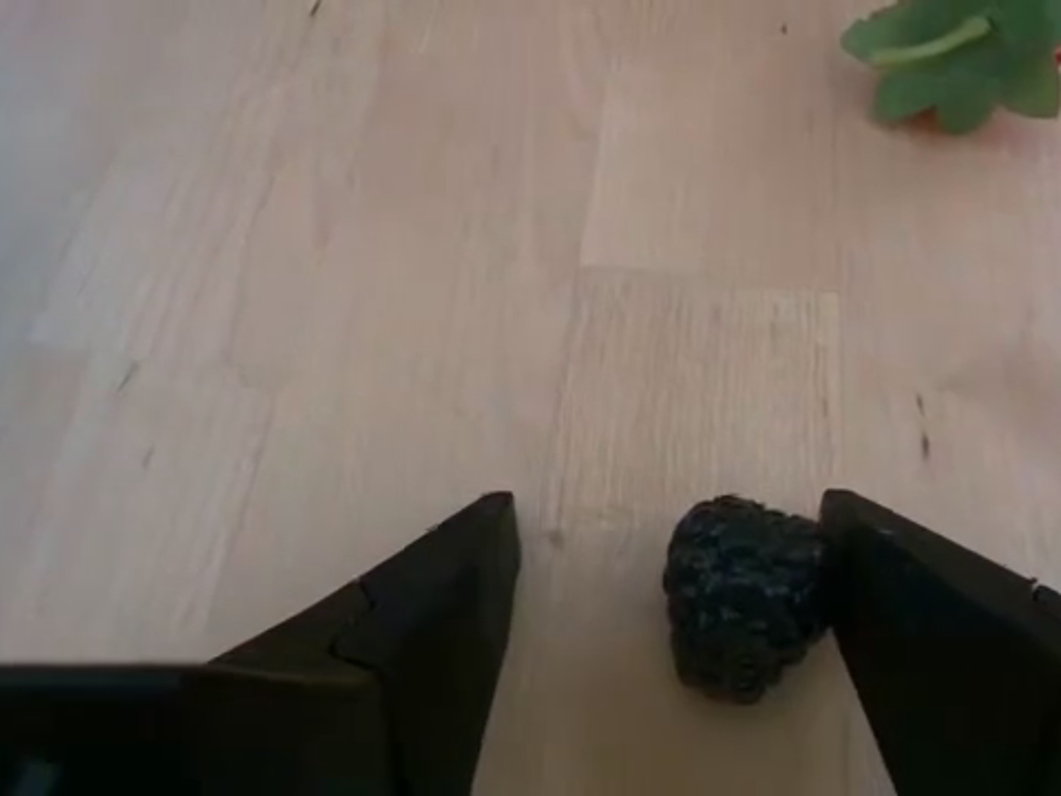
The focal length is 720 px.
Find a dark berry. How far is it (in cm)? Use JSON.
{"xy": [741, 598], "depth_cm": 8.2}
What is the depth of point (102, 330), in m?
0.112
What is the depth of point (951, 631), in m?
0.068
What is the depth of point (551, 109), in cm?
13.1
